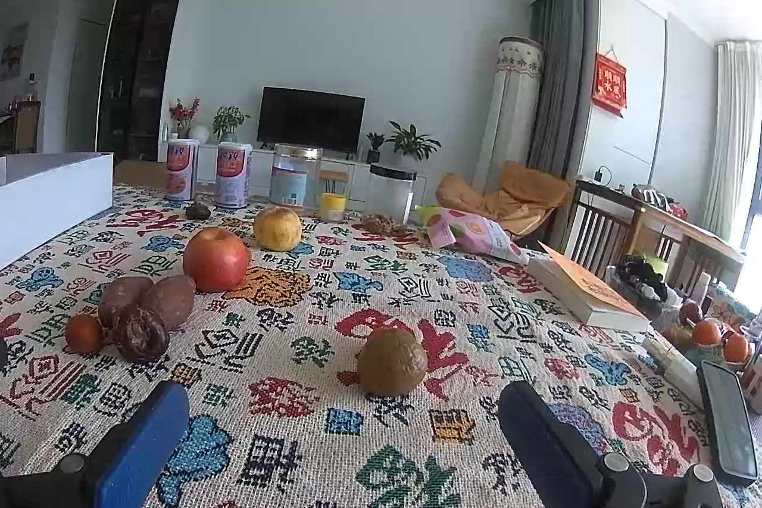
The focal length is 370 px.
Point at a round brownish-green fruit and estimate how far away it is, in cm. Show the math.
Pixel: (393, 363)
Opposite edges: (357, 362), (427, 362)
Size in pixels = 427 - 357 = 70 px
Real size ≈ 4.8 cm
Depth = focal length × real size / size in pixels = 370 × 4.8 / 70 = 25.4 cm
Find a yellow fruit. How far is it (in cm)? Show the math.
Pixel: (277, 229)
Opposite edges: (253, 229), (301, 229)
Size in pixels = 301 - 253 = 48 px
Real size ≈ 6.3 cm
Depth = focal length × real size / size in pixels = 370 × 6.3 / 48 = 48.6 cm
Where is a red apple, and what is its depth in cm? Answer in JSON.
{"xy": [215, 256], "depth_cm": 33.3}
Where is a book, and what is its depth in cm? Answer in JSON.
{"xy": [589, 299], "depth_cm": 42.6}
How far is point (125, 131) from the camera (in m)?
2.862
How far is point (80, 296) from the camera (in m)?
0.297
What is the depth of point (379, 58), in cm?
266.7
